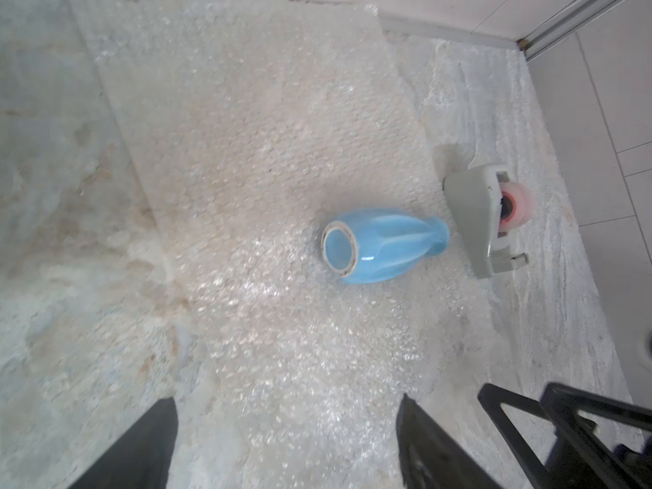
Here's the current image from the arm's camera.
- in-plane offset from the gripper axis to the bubble wrap at [266, 127] (millimetres; use signs: + is left and up): [21, 53]
- the blue vase at [382, 244] left-right relation to gripper: right
- pixel of the grey tape dispenser: [481, 222]
